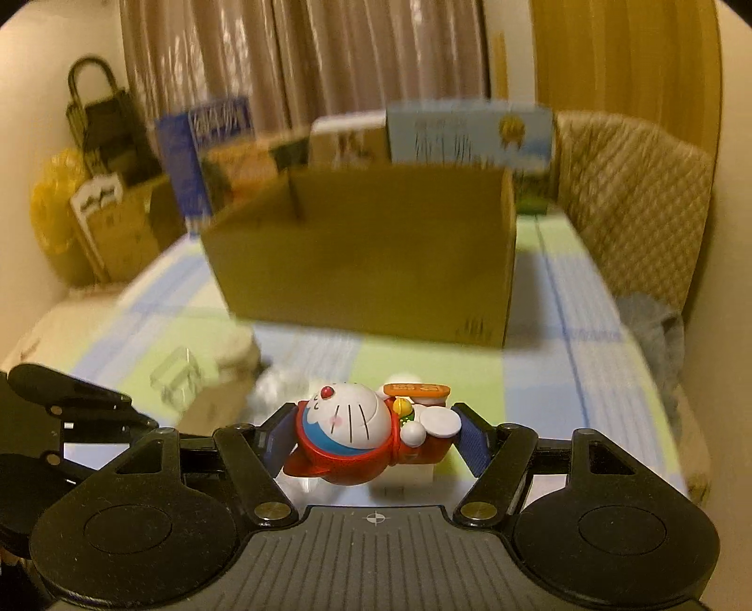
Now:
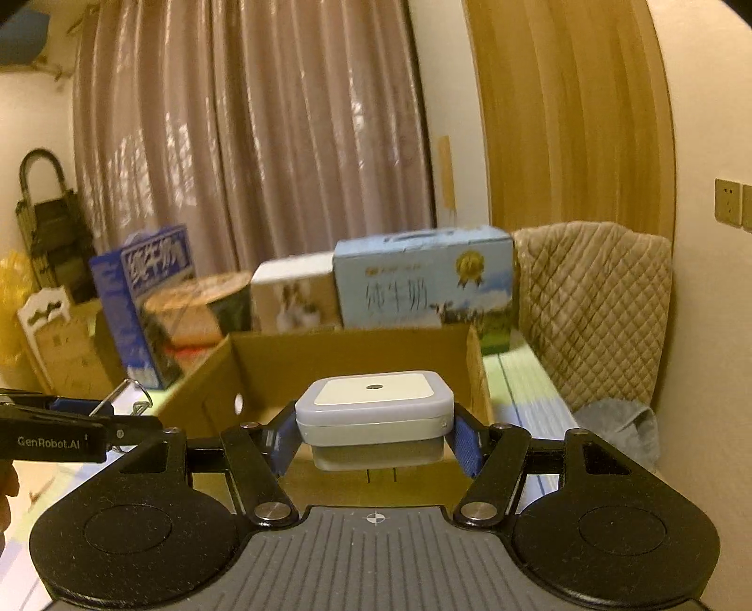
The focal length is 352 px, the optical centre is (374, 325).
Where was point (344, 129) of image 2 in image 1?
[402, 22]
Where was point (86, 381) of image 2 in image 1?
[138, 256]
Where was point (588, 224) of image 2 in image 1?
[629, 120]
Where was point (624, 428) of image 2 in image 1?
[653, 326]
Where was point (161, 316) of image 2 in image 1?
[223, 164]
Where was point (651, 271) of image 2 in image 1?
[690, 179]
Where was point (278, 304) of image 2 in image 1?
[334, 151]
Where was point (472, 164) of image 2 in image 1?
[522, 54]
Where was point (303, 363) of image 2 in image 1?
[353, 195]
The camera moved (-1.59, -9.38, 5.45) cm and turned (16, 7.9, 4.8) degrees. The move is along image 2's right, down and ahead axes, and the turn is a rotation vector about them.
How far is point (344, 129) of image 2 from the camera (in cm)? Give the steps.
Match in image 1: (402, 22)
Lens distortion: too large to triangulate
Depth by eye ~ 125.9 cm
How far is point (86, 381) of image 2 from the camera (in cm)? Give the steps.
Match in image 1: (138, 256)
Lens distortion: too large to triangulate
Depth by eye ~ 96.1 cm
